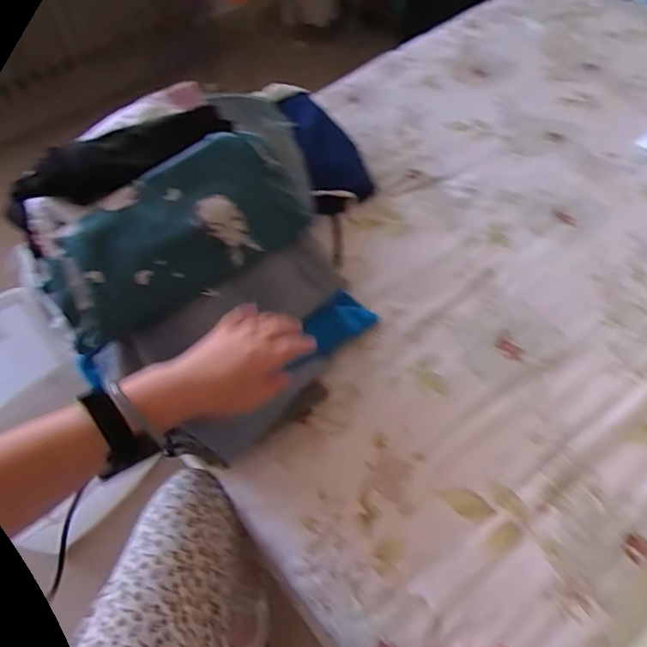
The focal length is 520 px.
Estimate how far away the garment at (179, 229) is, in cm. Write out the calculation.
Edge pixels: (56, 302), (284, 168)
Physical size ≈ 32.0 cm
Apparent size = √((284 − 56)² + (302 − 168)²) = 264 px
Distance = focal length × physical size ÷ apparent size = 520 × 32.0 ÷ 264 = 63.0 cm
